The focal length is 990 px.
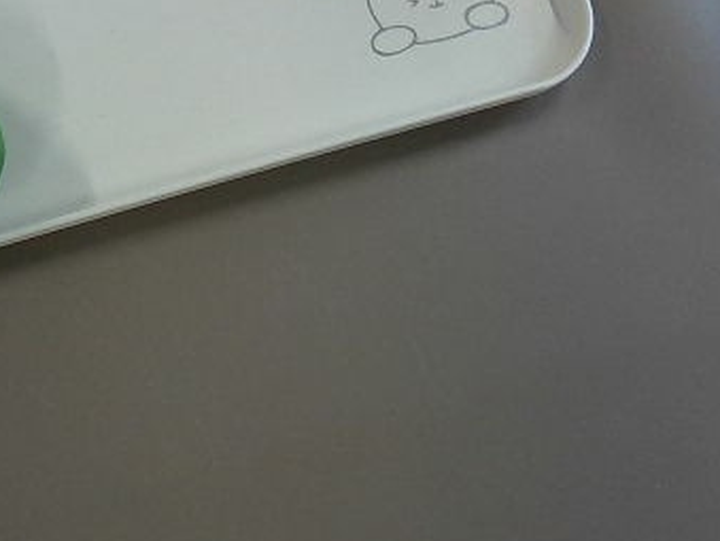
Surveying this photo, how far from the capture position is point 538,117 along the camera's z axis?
40.8cm

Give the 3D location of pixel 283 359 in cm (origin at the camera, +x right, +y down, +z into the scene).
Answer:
(-2.8, 3.3, 36.6)

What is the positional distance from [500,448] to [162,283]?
14.0 cm

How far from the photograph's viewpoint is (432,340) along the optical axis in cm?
37.6

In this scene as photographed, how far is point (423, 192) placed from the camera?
15.43 inches

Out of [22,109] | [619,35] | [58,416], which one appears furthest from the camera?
[619,35]

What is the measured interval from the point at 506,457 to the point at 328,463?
0.07 m

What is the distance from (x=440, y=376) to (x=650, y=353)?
8.3cm

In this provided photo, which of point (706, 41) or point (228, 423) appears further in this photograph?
point (706, 41)

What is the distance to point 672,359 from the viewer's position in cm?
38.8

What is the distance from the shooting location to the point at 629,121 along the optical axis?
41.3 centimetres

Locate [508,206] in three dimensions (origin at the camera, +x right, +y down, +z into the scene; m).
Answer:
(0.058, -0.025, 0.395)

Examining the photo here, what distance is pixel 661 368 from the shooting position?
386 millimetres

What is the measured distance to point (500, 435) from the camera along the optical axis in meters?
0.37

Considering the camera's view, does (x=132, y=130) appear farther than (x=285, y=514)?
Yes

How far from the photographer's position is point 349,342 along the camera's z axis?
1.217 feet

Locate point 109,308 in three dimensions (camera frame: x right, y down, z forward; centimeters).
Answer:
(-9.3, 1.4, 36.1)

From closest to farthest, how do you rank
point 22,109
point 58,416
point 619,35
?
point 58,416
point 22,109
point 619,35

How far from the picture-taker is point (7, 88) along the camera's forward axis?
376 mm

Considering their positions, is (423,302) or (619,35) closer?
(423,302)

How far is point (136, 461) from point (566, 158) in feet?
0.68

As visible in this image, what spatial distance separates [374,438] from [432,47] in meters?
0.16

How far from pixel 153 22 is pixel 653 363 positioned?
9.33 inches
